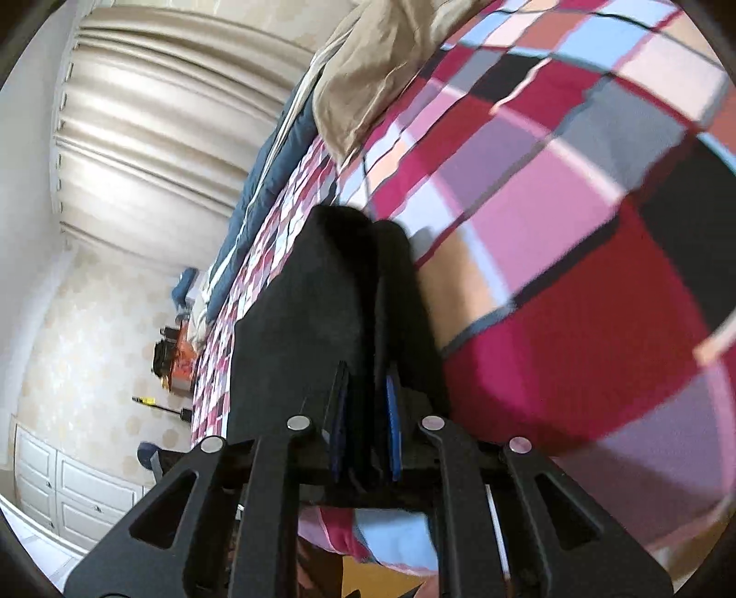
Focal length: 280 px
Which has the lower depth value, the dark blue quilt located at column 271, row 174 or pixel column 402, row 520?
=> Closer: pixel column 402, row 520
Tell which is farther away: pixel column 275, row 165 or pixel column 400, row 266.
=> Pixel column 275, row 165.
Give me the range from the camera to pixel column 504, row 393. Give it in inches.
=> About 4 inches from the camera.
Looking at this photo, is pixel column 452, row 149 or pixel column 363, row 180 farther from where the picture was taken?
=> Pixel column 363, row 180, by depth.
